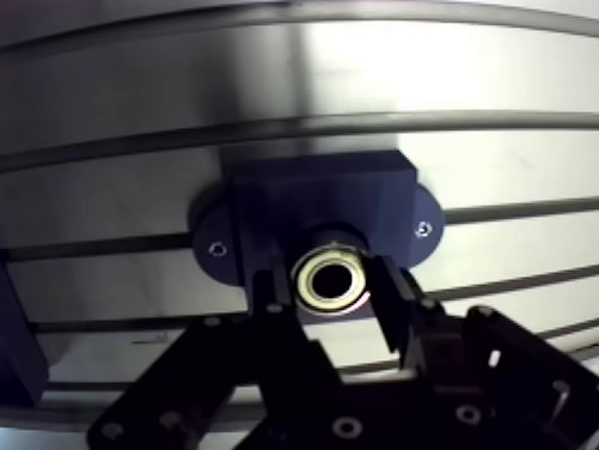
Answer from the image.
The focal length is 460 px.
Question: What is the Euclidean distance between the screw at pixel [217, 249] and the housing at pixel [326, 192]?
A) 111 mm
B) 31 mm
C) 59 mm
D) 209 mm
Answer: C)

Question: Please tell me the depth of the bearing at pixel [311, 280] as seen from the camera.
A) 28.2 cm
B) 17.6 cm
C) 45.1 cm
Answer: B)

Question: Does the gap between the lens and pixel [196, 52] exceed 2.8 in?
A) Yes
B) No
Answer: A)

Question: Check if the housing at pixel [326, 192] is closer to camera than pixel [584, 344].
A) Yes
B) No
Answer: A)

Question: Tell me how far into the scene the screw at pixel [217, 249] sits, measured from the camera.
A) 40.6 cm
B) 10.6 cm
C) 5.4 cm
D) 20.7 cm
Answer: D)

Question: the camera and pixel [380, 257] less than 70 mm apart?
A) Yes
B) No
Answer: B)

